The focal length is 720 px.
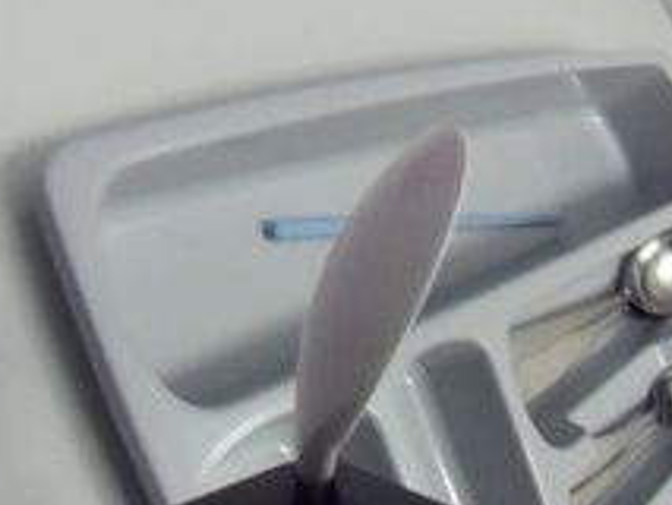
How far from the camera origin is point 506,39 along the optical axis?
15.25 inches

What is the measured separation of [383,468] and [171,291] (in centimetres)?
8.7

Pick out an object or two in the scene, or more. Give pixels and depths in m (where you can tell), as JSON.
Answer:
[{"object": "pale utensil", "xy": [383, 279]}, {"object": "drawer organizer", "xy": [171, 266], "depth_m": 0.229}]

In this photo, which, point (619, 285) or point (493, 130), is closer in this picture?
point (493, 130)

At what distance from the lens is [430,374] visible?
0.827 ft

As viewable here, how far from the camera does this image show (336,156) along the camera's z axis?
10.82 inches

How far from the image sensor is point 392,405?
0.695 ft

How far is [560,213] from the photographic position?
36.2cm

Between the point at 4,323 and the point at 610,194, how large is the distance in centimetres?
33.4

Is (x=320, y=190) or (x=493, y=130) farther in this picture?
(x=493, y=130)

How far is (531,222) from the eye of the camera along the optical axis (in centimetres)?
34.1

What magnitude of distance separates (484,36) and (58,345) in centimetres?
27.9

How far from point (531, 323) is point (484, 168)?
0.250ft

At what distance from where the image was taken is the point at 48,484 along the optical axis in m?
0.186

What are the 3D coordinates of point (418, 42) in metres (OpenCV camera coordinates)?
(0.040, -0.103, 0.340)

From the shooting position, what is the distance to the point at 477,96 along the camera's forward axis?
289mm

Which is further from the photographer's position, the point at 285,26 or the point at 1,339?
the point at 285,26

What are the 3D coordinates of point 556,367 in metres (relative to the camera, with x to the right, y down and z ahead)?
(0.102, 0.053, 0.318)
